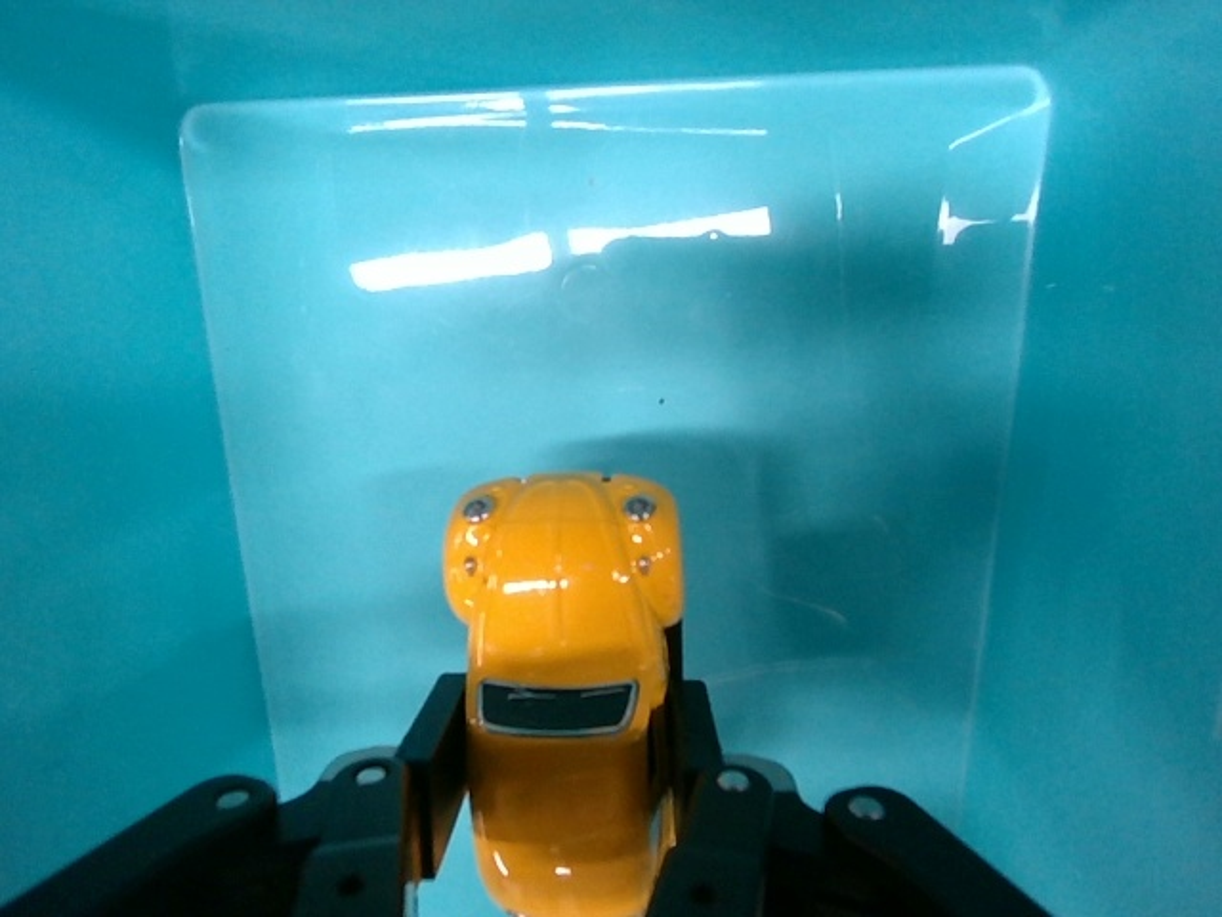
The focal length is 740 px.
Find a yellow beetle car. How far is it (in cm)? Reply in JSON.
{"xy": [562, 562], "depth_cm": 13.6}
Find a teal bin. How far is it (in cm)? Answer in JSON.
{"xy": [860, 276], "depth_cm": 18.3}
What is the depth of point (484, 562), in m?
0.14
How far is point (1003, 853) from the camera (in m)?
0.20
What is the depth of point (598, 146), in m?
0.19
